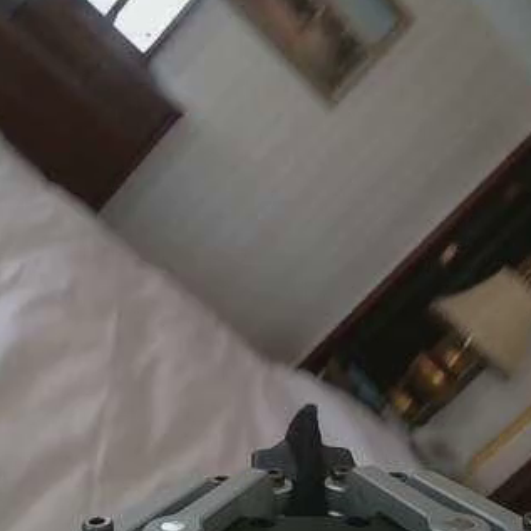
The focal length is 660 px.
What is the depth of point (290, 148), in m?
3.472
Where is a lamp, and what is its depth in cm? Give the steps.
Position in the image: (494, 315)
Opposite edges: (468, 342), (522, 280)
Apparent span = √((522 − 468)² + (342 − 280)²) = 82 px
True span ≈ 32.7 cm
Depth = focal length × true span ÷ apparent span = 660 × 32.7 ÷ 82 = 263.2 cm
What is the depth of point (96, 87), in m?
2.759
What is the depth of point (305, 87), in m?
3.358
